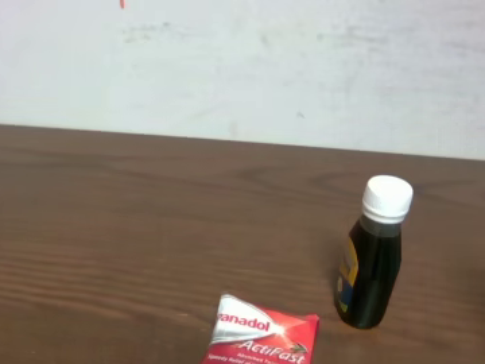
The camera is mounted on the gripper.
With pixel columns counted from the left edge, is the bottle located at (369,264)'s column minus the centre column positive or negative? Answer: positive
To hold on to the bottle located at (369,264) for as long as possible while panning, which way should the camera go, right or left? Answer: right
